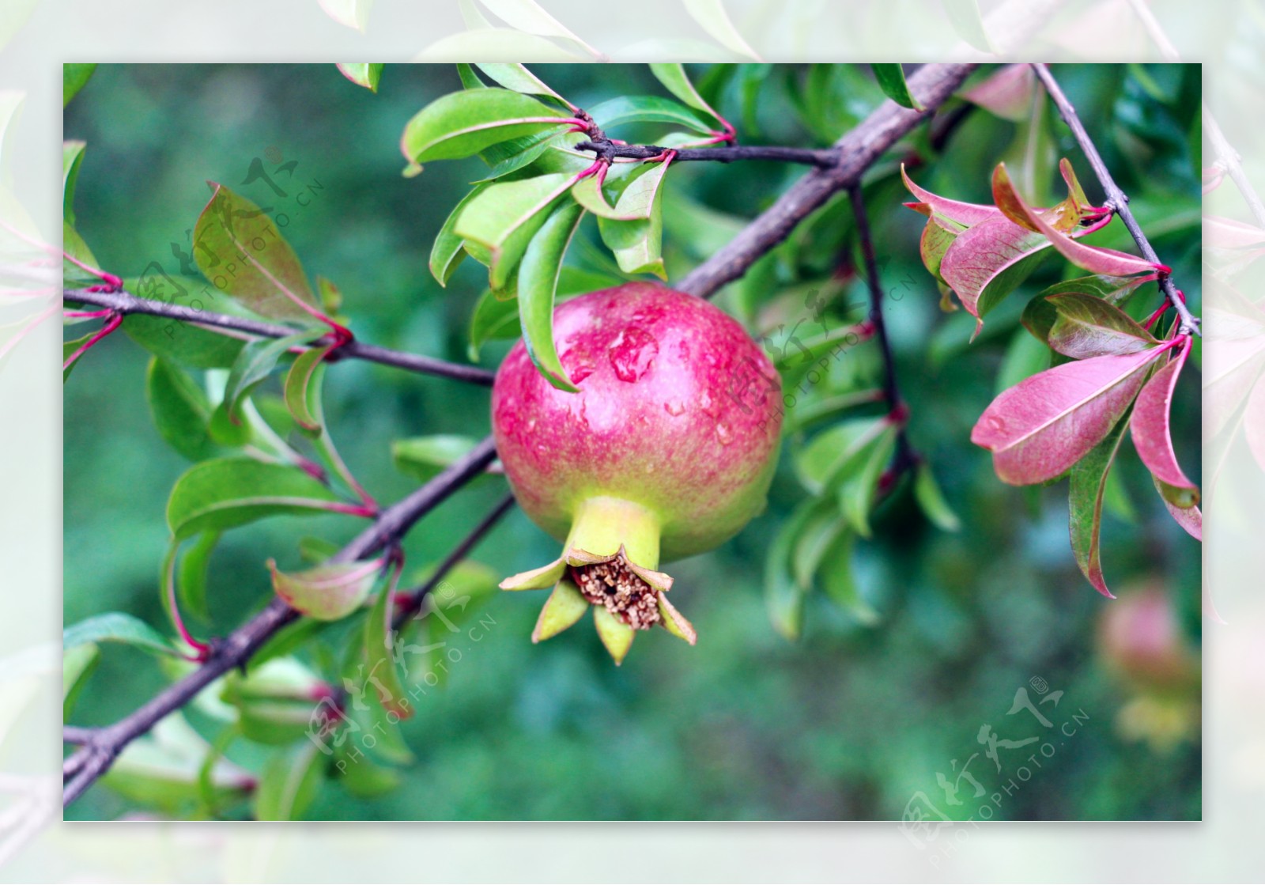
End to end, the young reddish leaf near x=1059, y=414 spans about 1.6 inches.
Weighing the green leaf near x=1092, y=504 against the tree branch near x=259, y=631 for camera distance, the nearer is the green leaf.
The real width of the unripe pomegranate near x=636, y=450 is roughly 2.3 inches.
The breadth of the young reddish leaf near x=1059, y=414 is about 0.7 inches.
